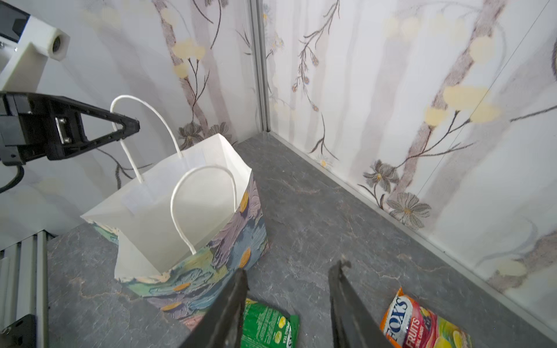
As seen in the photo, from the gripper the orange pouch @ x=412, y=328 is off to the right.
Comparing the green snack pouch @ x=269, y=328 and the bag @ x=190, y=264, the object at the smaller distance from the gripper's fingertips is the bag.
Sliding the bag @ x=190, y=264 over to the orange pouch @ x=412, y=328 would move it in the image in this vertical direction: down.
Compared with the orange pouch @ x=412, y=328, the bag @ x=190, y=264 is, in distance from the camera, closer.
